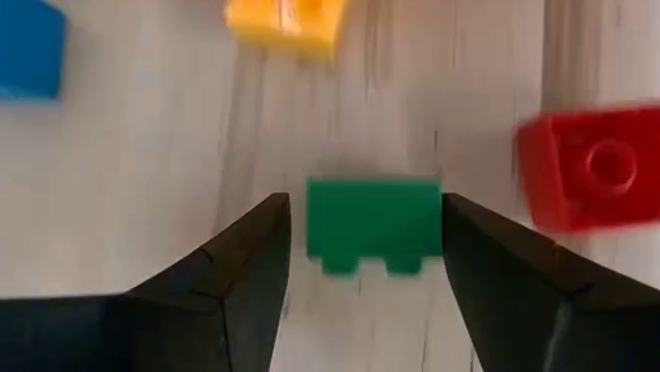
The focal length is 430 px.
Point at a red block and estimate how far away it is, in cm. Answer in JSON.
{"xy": [600, 176], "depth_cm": 11.3}
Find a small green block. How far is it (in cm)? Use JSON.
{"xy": [372, 216], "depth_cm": 10.3}
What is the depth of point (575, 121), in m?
0.114
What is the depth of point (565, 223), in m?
0.111
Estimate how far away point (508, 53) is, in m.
0.139
